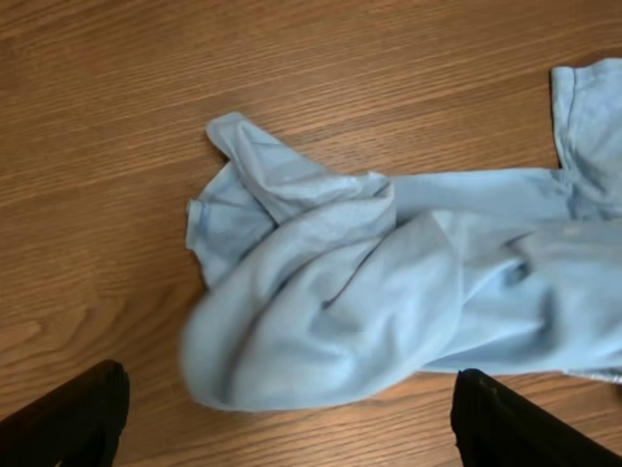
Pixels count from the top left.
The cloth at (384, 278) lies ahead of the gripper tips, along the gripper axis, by 17.5 centimetres.
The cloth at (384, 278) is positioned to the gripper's right.
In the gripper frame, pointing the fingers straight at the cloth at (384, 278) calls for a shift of 6.2 centimetres to the right and 8.1 centimetres down.
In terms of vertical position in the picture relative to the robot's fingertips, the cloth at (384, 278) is further up.
